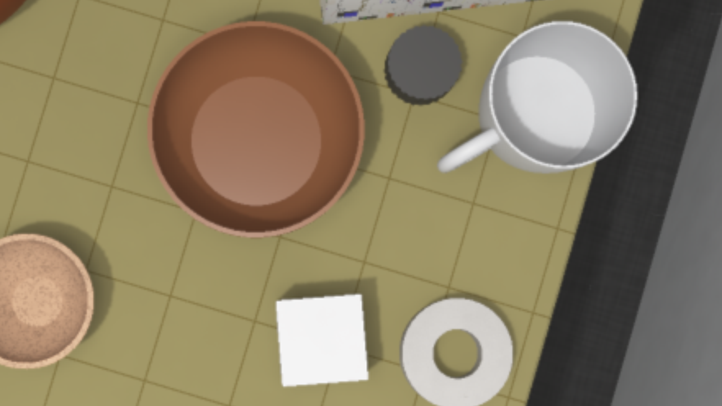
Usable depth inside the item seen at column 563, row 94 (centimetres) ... 7
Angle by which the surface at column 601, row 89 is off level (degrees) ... 83
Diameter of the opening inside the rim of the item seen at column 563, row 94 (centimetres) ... 9
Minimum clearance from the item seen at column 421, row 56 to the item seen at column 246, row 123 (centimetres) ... 3
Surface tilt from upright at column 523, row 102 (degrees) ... 90
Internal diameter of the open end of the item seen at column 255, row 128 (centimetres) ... 13
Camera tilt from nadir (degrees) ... 7
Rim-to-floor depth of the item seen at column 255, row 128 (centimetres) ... 5
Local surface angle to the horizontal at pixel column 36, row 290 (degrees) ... 0
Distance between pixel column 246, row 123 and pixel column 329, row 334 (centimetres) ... 15
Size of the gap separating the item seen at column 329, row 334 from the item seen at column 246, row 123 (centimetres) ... 4
